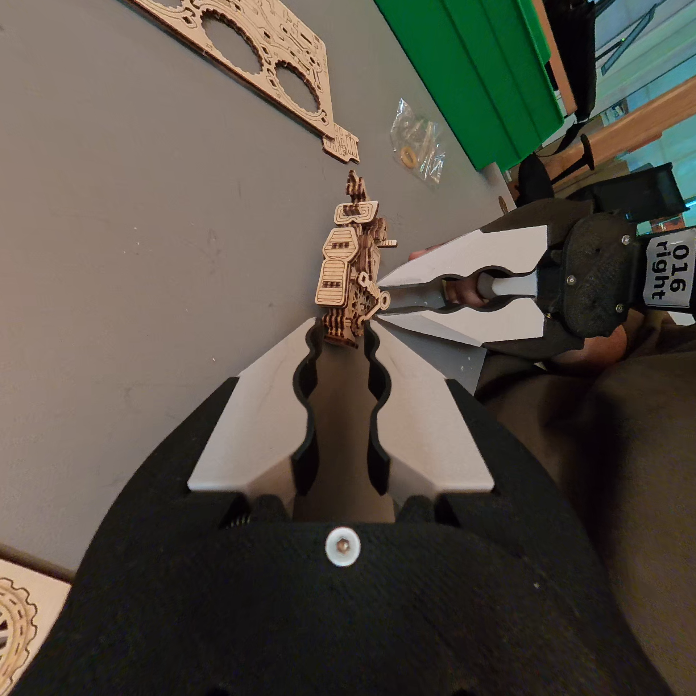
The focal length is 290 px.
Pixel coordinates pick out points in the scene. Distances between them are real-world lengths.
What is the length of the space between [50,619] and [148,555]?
6.1 centimetres

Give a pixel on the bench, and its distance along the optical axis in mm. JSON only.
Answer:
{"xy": [132, 263], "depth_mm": 110}

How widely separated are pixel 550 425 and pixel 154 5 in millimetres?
362

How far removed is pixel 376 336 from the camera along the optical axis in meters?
0.118

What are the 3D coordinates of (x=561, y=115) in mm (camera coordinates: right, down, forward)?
(240, -261, 327)

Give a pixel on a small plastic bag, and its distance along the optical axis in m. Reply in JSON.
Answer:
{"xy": [416, 141], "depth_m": 0.278}

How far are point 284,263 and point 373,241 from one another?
0.050m

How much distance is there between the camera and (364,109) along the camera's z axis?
0.245 meters

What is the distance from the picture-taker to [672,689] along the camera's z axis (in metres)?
0.129

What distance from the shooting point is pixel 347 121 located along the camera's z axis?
22.4 centimetres

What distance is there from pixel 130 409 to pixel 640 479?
27.6 centimetres

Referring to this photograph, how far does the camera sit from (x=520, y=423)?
25.5cm

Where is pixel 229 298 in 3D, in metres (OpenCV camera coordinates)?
(-0.054, -0.023, 0.133)

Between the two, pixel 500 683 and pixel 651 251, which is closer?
pixel 500 683

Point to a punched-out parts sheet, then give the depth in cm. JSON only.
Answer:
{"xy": [263, 64], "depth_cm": 17.1}

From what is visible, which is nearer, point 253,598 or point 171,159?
point 253,598

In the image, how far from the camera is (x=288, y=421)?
0.079 m

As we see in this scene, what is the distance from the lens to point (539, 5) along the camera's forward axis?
3.344 feet

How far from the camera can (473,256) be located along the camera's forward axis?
16.1cm
